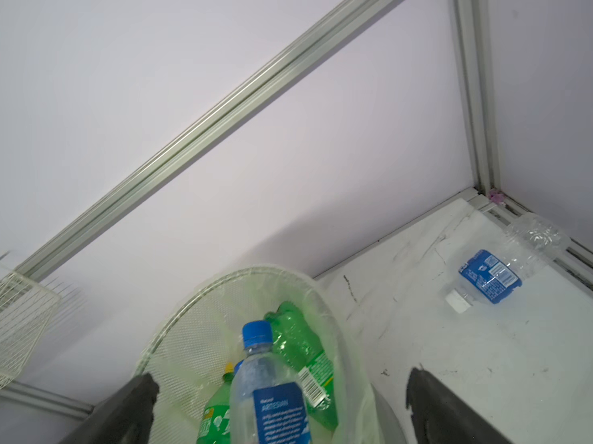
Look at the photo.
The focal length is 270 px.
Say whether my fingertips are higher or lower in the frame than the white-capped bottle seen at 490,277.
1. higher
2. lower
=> 2
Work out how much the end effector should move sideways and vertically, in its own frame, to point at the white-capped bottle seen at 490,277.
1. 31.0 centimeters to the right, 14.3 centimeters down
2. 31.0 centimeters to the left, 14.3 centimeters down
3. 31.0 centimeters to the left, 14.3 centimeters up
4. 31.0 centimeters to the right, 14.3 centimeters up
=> 1
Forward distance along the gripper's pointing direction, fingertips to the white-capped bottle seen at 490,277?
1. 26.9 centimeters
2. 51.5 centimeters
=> 1
